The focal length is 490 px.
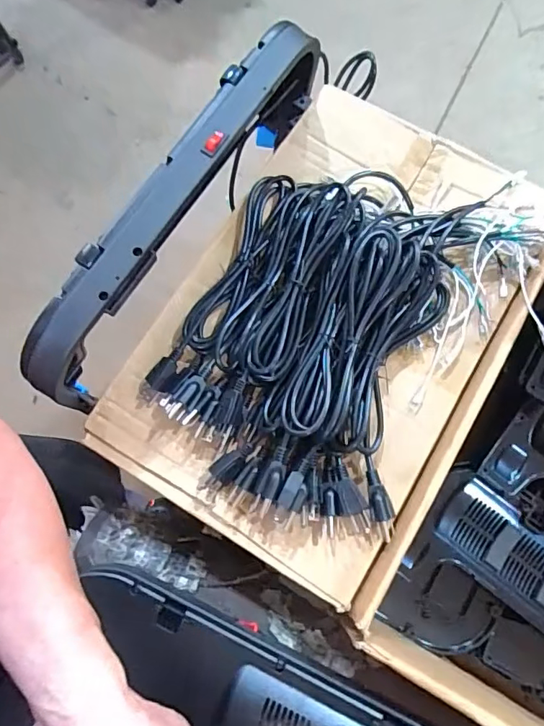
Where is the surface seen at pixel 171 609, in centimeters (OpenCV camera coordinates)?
(-10.2, 24.8, 49.8)

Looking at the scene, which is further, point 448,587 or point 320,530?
point 448,587

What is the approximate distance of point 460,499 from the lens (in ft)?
1.97

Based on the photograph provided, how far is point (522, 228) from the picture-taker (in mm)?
560

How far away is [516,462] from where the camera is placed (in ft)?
1.95

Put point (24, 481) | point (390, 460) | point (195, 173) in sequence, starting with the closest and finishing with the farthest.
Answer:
point (24, 481), point (195, 173), point (390, 460)

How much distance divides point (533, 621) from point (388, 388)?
329 mm

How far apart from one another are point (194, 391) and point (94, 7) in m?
2.07

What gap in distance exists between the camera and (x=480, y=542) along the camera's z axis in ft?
1.96

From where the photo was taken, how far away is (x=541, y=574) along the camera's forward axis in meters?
0.59

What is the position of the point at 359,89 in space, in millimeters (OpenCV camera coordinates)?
(125, -395, 700)

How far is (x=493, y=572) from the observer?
0.59 m

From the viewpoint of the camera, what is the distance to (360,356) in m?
0.53

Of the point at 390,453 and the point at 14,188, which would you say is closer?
the point at 390,453

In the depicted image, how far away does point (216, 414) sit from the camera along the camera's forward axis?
1.715ft

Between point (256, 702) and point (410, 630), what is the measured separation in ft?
0.76

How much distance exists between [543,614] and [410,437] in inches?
10.95

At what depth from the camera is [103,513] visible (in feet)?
1.94

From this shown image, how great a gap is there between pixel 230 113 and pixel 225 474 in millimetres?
369

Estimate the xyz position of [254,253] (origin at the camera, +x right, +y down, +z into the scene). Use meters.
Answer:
(-0.020, -0.128, 0.569)

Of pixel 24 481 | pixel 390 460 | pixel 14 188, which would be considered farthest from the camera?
pixel 14 188

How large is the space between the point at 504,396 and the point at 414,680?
33.1 centimetres

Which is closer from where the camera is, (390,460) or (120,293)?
(120,293)
